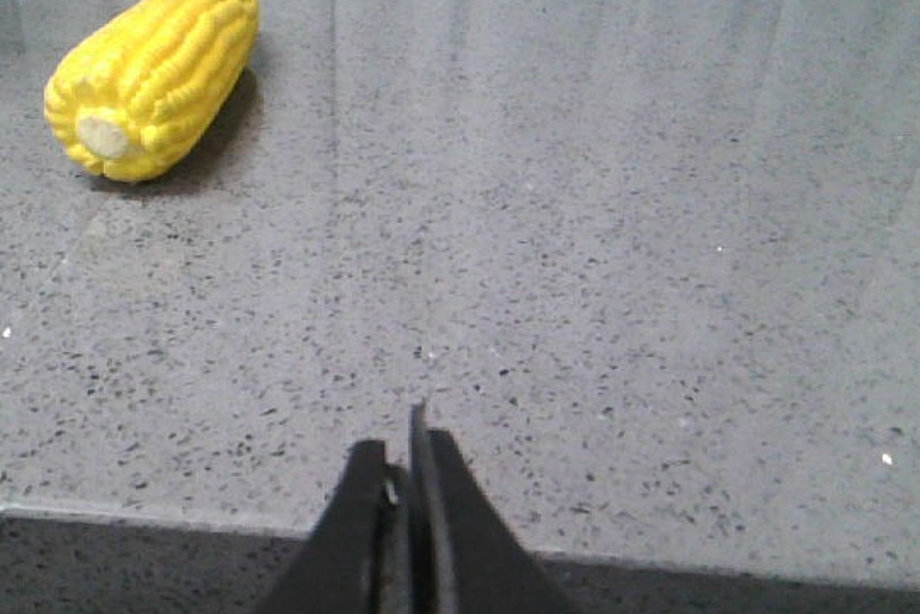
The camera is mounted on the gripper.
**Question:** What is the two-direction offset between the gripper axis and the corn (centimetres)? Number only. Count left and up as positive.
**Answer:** 8.7, 2.9

